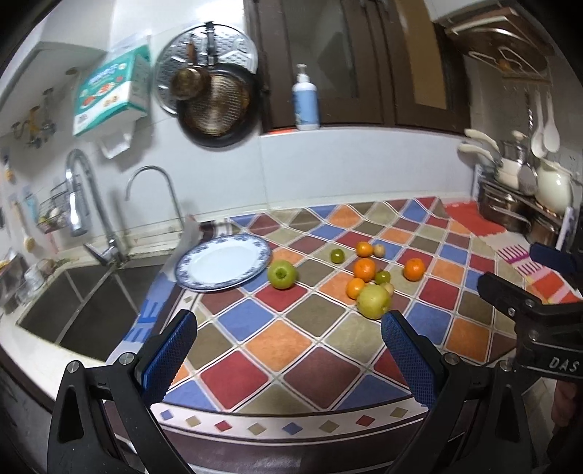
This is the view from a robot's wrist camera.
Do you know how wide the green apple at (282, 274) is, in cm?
roughly 4.6 cm
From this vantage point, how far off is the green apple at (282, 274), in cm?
It's 35.3 cm away.
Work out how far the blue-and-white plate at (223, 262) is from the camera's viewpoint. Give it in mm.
Around 420 mm.
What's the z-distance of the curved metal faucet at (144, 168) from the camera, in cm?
The depth is 52.2 cm.
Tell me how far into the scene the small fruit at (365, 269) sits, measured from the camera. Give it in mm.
342 mm, roughly.
